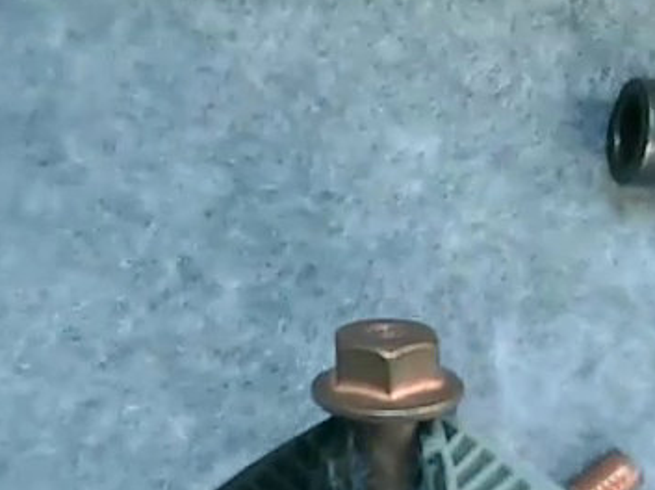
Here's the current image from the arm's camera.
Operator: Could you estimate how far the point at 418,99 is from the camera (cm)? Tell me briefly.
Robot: In this image, the depth of the point at 418,99 is roughly 14.6 centimeters.
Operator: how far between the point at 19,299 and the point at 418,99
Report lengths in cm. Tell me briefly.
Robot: Taking depth into account, the point at 19,299 and the point at 418,99 are 7.7 centimeters apart.
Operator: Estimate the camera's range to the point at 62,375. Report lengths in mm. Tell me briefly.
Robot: The z-distance from the camera to the point at 62,375 is 151 millimeters.
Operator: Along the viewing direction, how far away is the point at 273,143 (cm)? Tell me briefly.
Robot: The depth of the point at 273,143 is 14.7 centimeters.
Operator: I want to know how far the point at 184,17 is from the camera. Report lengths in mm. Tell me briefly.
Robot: The camera is separated from the point at 184,17 by 144 millimeters.
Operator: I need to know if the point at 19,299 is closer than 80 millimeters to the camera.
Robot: no
